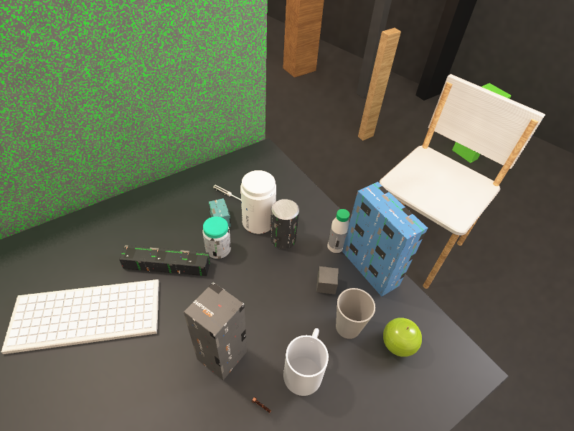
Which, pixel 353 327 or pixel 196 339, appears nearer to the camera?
pixel 196 339

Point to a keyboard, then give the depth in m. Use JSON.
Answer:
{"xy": [82, 316], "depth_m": 0.863}

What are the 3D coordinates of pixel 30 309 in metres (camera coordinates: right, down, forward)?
(-0.550, 0.202, 0.867)

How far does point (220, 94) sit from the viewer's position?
1.152 m

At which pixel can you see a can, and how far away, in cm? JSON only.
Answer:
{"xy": [284, 223], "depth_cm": 95.1}

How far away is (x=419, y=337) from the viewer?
0.823m

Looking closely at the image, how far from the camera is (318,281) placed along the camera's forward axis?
3.057 ft

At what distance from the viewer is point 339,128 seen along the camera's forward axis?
288.7 centimetres

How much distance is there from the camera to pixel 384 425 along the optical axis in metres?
0.768

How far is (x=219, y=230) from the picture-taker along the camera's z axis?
0.936 m

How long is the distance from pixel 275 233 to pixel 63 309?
49.6cm

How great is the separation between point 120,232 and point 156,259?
0.169m

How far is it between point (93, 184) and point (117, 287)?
0.344 meters

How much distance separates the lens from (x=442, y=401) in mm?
802

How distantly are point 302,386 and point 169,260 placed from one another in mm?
415

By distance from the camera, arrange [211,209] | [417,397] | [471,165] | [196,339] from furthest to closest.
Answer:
[471,165] > [211,209] > [417,397] > [196,339]

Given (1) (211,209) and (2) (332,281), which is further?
(1) (211,209)

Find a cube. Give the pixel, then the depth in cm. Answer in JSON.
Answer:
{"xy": [327, 280], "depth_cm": 92.3}

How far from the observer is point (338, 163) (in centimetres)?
263.9

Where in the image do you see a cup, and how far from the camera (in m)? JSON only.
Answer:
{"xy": [354, 309], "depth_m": 0.891}

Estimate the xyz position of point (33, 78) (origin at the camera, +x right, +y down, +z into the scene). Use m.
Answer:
(-0.533, -0.287, 0.850)
